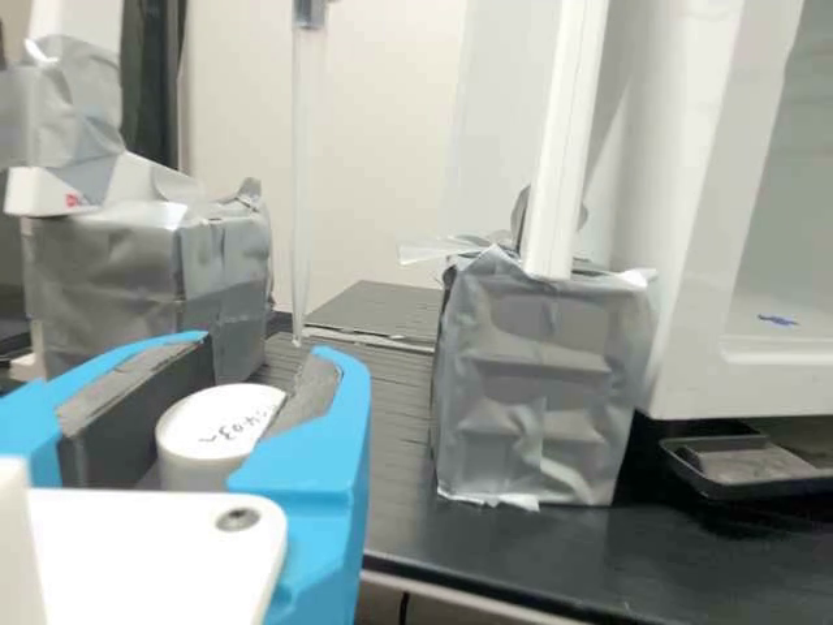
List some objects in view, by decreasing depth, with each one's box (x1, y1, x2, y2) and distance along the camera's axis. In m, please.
black flat panel: [307, 281, 443, 342], 0.624 m
gray tape-wrapped block: [23, 181, 271, 383], 0.302 m
gray tape-wrapped block: [0, 35, 124, 169], 0.291 m
black plastic tray: [660, 434, 833, 500], 0.285 m
white machine: [446, 0, 833, 419], 0.270 m
gray tape-wrapped block: [432, 247, 651, 508], 0.268 m

